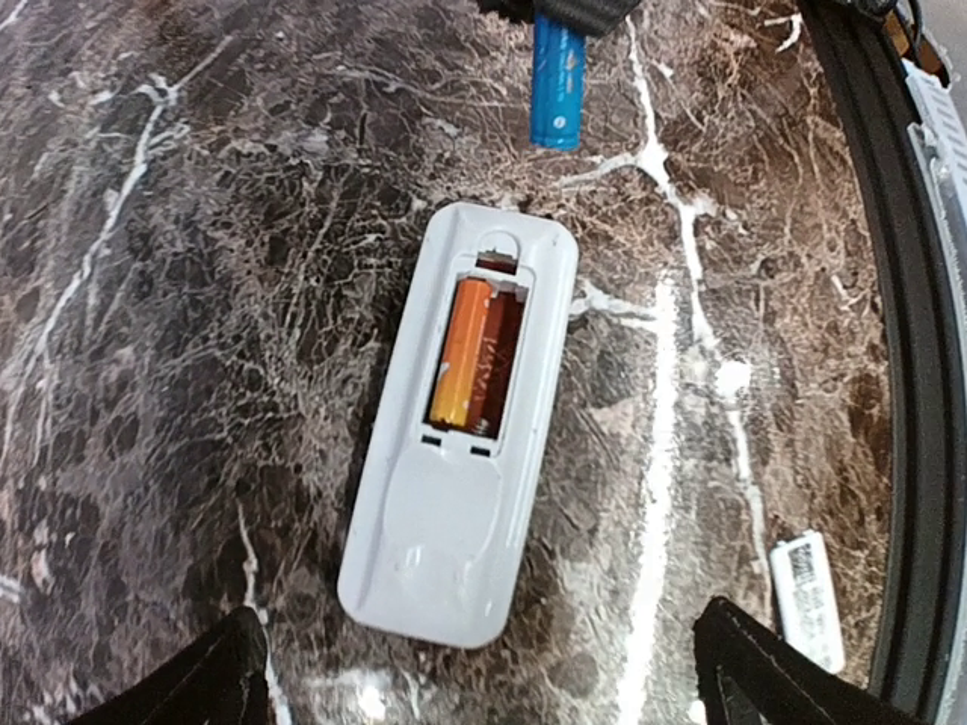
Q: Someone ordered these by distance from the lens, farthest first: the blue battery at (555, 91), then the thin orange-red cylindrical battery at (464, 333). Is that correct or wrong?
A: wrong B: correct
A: A: wrong
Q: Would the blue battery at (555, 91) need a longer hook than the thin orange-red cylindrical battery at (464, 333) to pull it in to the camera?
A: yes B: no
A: B: no
